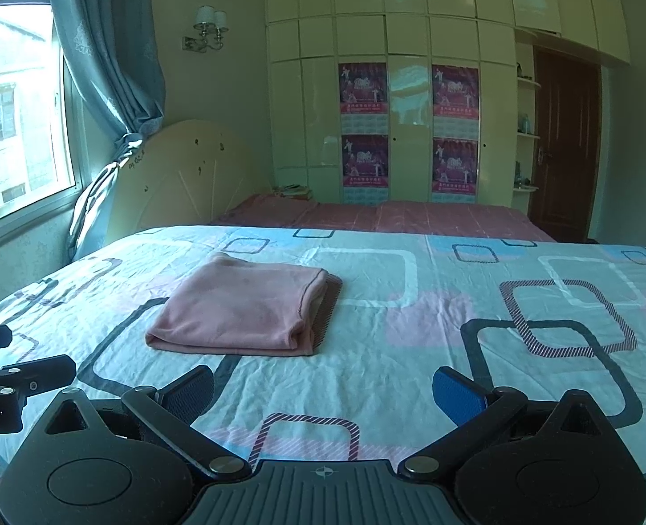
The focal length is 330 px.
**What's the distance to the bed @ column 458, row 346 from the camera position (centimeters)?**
42.6

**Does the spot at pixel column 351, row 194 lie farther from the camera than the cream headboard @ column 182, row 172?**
Yes.

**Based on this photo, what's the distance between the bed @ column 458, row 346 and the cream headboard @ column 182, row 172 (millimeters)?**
1511

